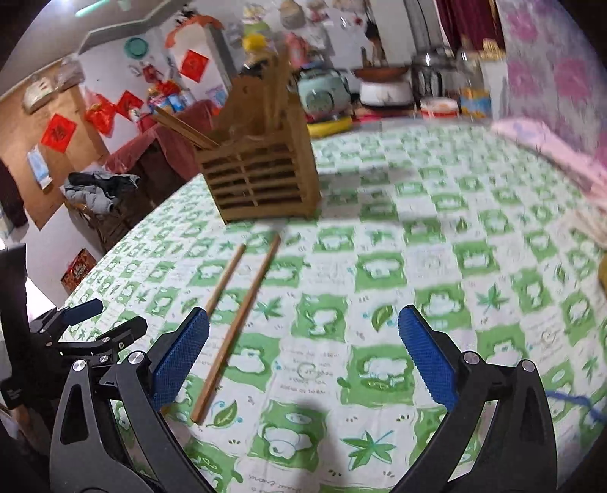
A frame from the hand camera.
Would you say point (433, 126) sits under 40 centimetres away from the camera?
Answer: No.
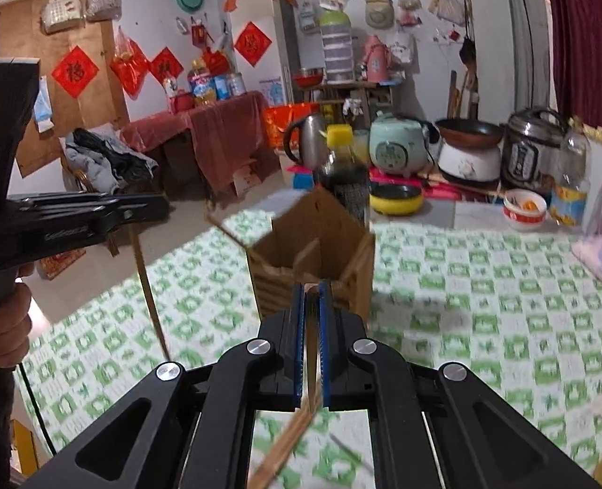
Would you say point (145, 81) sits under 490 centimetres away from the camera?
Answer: Yes.
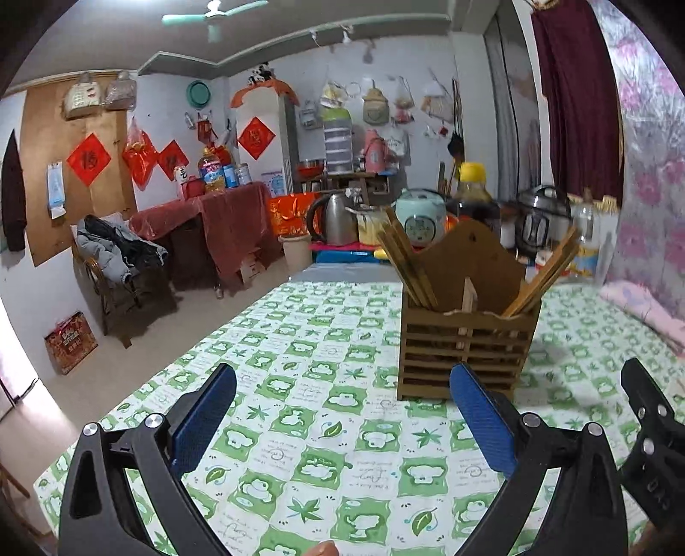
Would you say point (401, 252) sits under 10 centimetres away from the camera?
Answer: No.
